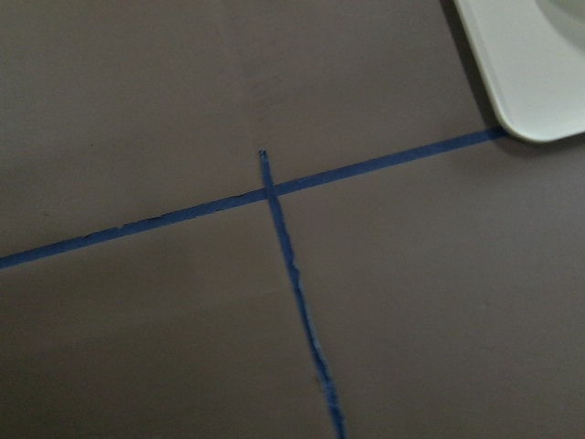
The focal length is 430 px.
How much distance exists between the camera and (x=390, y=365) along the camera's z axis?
1.145 feet

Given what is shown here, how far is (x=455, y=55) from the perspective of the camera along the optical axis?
0.37 meters

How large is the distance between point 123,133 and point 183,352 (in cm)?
20.0

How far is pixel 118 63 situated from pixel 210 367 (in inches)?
11.19

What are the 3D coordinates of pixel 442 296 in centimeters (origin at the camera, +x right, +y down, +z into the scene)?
(12.4, 6.2, 35.2)

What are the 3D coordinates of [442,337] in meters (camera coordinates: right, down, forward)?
(0.123, 0.094, 0.348)

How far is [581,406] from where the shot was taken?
33.7 cm

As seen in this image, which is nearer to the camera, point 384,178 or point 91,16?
point 384,178

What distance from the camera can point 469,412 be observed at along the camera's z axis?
342 millimetres

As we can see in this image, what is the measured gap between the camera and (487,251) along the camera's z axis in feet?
1.16

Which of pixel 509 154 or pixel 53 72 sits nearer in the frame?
pixel 509 154

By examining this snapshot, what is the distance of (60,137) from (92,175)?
0.05 metres

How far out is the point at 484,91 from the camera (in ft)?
1.20

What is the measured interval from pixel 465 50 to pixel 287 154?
17.9 centimetres

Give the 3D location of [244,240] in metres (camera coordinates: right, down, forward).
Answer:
(-0.042, 0.016, 0.367)

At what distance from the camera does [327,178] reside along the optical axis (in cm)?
36.6

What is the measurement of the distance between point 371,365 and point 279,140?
0.675ft

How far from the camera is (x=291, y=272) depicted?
0.36m

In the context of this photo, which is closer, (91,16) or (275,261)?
(275,261)

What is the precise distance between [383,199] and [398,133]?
5.9cm

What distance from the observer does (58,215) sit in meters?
0.38
